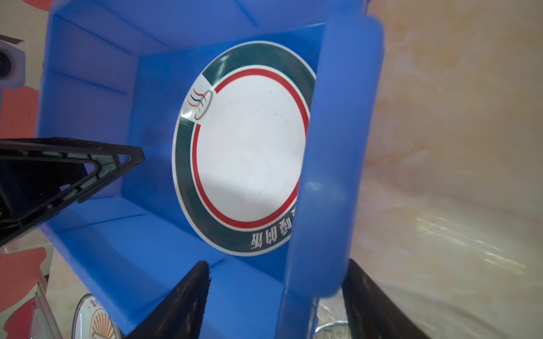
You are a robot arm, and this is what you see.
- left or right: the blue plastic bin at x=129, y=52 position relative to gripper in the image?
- left
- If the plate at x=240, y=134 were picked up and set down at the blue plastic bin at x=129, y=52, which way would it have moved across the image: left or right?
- left
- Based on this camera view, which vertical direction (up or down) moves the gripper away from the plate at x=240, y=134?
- down
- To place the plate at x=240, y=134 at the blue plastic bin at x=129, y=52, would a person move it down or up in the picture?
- up
